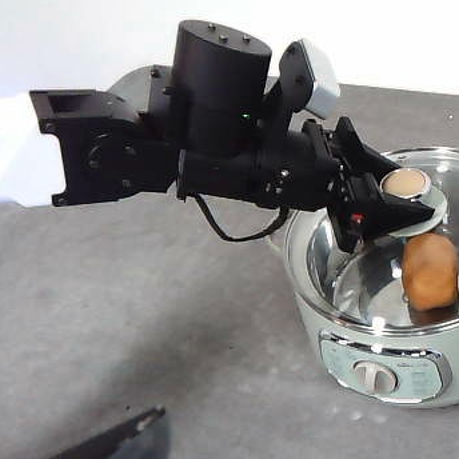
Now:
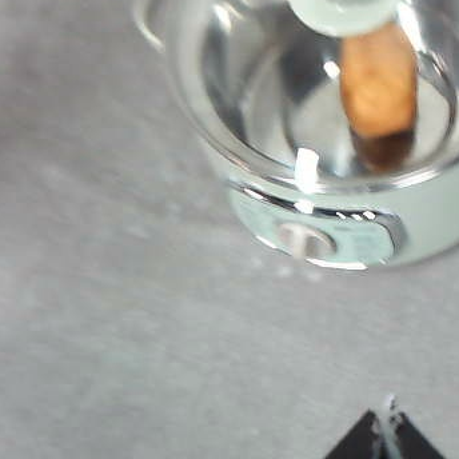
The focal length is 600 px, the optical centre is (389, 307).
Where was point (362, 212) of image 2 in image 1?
[418, 351]
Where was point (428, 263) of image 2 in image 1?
out of view
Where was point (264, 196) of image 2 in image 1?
[347, 342]
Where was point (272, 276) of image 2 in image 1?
[347, 420]
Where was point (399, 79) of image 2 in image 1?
[444, 267]
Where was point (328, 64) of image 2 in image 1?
[395, 271]
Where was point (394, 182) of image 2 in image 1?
[441, 327]
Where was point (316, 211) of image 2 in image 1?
[384, 351]
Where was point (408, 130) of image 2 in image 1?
[452, 306]
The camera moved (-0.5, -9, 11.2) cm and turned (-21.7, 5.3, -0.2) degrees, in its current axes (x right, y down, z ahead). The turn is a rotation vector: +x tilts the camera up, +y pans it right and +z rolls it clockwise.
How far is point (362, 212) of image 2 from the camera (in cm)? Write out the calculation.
Match in image 1: (418, 351)
Lens distortion: small
With the camera's turn undone = (418, 351) rotated by (21.7, -5.3, 0.2) degrees = (362, 118)
Parallax in y = 118 - 212 = -94 px
Pixels from centre = 118 - 307 = -189 px
Depth = (focal length × move down - pixels from centre × move ahead) / parallax = (600 × (-9) - (-189) × 11.2) / (-94) = (-5400 - (-2116.8)) / (-94) = -3283.2 / (-94) = 34.9 cm
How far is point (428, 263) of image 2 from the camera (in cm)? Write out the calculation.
Match in image 1: out of view, so can't triangulate
Depth by eye ≈ 46.7 cm
